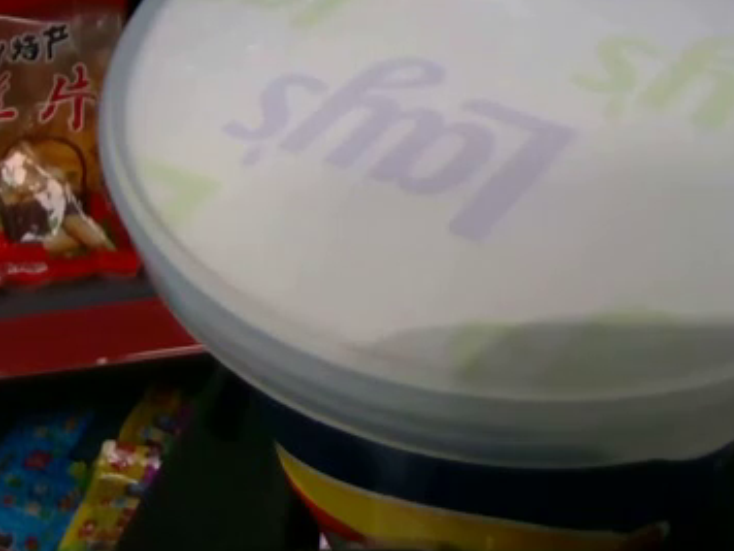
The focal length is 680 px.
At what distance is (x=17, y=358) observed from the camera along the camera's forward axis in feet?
1.40

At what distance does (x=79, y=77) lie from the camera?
0.46m

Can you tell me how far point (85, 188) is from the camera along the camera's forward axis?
1.419 ft

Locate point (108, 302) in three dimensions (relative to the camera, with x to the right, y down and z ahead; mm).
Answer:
(-154, 16, 413)

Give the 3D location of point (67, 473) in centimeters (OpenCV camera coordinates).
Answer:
(-35.1, 23.3, 81.7)

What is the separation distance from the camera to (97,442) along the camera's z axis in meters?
0.85

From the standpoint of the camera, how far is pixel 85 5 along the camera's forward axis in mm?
487

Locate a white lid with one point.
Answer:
(530, 149)

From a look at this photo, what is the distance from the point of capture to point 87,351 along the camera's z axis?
0.42m

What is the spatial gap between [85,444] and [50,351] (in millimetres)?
477

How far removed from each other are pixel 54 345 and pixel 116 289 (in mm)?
50

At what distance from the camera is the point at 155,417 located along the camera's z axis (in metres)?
0.86

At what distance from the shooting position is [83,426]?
86.9 centimetres
